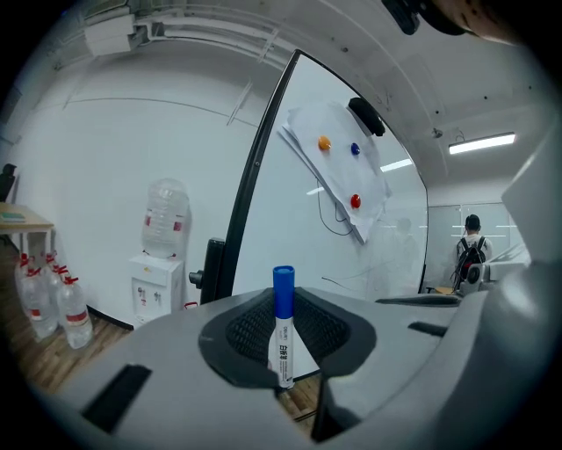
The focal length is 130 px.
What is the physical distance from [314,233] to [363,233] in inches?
5.04

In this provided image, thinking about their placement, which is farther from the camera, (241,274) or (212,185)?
(212,185)

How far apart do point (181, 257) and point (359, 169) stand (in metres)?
1.125

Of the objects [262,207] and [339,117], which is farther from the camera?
[339,117]

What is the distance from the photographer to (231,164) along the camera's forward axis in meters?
1.018

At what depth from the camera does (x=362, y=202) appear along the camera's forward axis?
0.277 meters

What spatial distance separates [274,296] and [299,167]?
0.625 ft

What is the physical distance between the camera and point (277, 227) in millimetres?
194

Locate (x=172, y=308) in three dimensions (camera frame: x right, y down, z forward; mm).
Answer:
(-702, 543, 616)

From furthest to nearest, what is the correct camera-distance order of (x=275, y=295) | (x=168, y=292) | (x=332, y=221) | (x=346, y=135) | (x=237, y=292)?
(x=168, y=292)
(x=346, y=135)
(x=332, y=221)
(x=237, y=292)
(x=275, y=295)

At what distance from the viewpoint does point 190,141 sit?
34.48 inches

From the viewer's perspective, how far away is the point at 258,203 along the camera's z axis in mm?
181

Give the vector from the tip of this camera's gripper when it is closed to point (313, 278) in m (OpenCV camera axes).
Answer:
(0.048, 0.042, 0.112)

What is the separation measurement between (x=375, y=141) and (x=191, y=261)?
1233mm

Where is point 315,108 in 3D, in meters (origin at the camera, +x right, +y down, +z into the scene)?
(0.071, -0.246, 0.225)

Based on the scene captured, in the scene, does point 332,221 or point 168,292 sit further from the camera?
point 168,292

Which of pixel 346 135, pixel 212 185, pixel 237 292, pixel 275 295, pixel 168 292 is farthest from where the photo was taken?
pixel 212 185

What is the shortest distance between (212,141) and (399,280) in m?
1.525

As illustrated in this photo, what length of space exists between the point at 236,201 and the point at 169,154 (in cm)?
119.5

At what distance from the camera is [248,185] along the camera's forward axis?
174 millimetres

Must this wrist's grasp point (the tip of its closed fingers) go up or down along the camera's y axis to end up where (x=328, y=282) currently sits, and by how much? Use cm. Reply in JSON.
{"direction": "down", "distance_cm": 6.0}

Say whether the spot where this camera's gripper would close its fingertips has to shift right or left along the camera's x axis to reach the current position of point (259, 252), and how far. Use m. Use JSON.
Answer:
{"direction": "left", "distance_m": 0.040}

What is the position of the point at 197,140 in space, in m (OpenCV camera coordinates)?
(-0.722, -0.713, 0.899)

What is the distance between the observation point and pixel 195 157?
0.899 meters

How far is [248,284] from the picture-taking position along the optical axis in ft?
0.575

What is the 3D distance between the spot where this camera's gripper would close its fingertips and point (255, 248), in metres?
0.086

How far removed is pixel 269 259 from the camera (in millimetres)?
188
